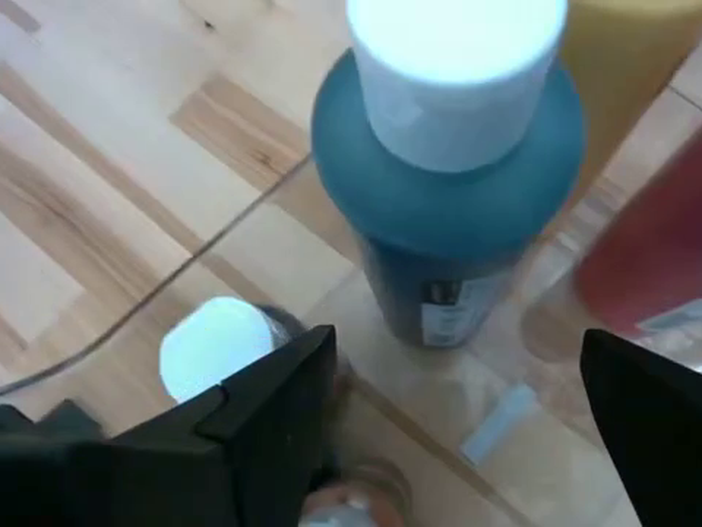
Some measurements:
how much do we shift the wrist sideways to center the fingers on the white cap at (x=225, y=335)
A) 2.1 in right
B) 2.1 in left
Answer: B
